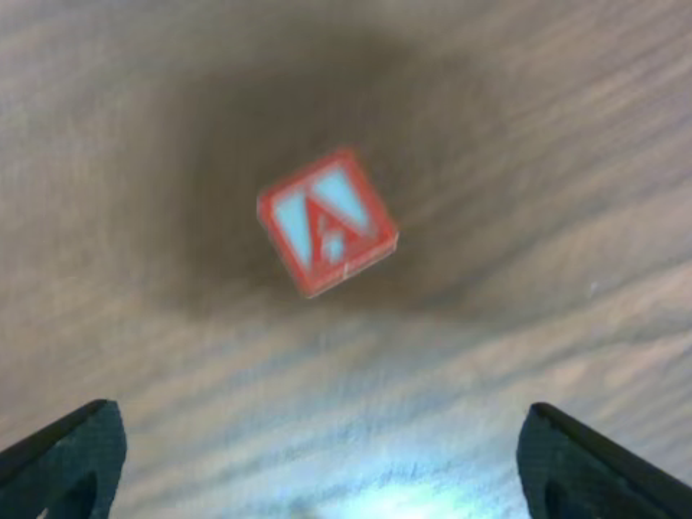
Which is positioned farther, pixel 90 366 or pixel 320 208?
pixel 90 366

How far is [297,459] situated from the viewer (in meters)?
0.155

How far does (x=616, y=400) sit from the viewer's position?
155 millimetres

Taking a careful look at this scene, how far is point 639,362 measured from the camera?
15.5 cm

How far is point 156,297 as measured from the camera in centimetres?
15.7

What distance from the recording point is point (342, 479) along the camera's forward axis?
154 mm

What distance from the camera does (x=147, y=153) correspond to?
159 mm

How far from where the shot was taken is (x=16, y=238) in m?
0.159

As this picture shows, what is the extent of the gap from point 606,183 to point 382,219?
82 mm

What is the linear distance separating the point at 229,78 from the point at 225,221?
0.164 feet

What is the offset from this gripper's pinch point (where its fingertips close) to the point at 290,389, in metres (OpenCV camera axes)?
(-0.012, 0.010, 0.061)

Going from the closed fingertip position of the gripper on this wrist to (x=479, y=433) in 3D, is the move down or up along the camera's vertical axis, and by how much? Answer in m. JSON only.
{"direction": "down", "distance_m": 0.023}

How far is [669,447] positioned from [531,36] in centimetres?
14.1

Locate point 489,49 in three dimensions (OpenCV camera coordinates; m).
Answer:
(0.048, -0.071, 0.160)

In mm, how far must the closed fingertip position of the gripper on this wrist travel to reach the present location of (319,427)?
64

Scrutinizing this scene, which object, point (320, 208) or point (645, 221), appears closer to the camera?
point (320, 208)

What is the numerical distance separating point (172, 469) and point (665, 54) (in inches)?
8.46

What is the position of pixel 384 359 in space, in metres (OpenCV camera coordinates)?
(0.012, 0.033, 0.156)

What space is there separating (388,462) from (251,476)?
4.6 cm

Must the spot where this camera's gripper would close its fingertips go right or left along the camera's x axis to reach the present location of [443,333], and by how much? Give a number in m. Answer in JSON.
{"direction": "right", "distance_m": 0.038}

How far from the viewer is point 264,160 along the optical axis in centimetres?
15.9

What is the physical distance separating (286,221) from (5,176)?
11.3 cm

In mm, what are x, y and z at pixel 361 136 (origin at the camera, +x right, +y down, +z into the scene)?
(5, -42, 159)

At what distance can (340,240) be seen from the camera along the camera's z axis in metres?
0.127

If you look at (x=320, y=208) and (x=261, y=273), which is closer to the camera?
(x=320, y=208)
